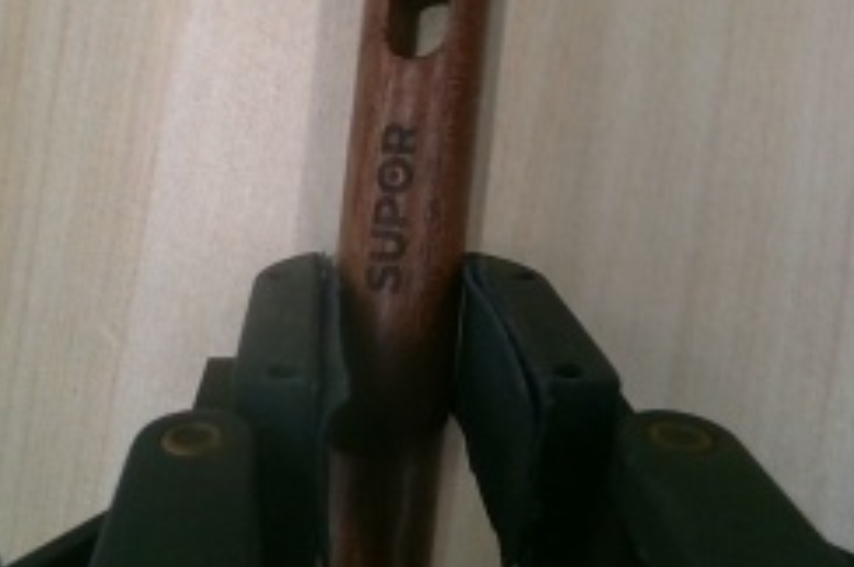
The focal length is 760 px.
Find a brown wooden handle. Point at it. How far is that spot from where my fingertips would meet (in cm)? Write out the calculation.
Where the fingertips would meet: pixel (387, 320), depth ≈ 11.4 cm
Brown wooden handle: pixel (418, 113), depth ≈ 10.5 cm
Ahead = object depth - fingertip depth = 10.5 - 11.4 = -0.9 cm
Right of the fingertips ≈ 0.4 cm
Down from the fingertips ≈ -2.9 cm
Distance = √(ahead² + right² + down²) = √((-0.9)² + 0.4² + (-2.9)²) = 3.1 cm
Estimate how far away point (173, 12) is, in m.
0.12
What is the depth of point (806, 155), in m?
0.11
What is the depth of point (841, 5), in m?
0.11
